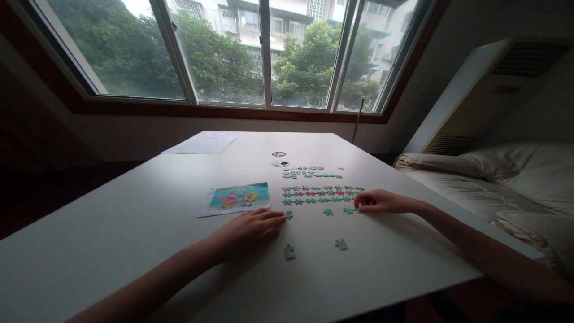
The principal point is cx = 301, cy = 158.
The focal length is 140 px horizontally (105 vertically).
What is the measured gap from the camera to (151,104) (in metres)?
1.366

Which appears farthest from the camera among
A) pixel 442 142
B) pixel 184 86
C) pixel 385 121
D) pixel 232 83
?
pixel 232 83

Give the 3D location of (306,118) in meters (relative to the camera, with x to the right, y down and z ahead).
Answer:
(0.055, -0.610, 1.595)

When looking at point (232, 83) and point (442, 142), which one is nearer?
point (442, 142)

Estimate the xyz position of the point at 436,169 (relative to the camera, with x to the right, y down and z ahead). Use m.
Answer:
(1.221, 0.137, 1.244)

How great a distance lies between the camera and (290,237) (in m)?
0.255

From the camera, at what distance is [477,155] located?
4.638 feet

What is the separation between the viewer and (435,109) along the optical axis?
58.30 inches

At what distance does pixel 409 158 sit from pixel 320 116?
108.3 centimetres

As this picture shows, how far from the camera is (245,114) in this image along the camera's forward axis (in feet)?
4.792

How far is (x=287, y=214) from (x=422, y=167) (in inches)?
60.15

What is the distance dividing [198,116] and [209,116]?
0.118 meters

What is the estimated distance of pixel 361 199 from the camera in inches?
13.13

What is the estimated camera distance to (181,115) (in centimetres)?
144.6

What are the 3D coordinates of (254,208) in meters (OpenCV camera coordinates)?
(-0.108, 0.151, 0.316)

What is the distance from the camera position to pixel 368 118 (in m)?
1.818

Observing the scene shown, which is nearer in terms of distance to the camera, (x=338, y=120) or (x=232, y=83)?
(x=338, y=120)

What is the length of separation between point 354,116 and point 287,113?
0.808 metres

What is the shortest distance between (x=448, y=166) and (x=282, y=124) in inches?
68.05

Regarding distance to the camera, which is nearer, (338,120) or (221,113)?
(221,113)

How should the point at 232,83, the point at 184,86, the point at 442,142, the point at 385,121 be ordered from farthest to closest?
1. the point at 232,83
2. the point at 385,121
3. the point at 442,142
4. the point at 184,86

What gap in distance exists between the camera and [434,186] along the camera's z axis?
1.067m

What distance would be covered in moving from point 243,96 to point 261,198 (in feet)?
24.636
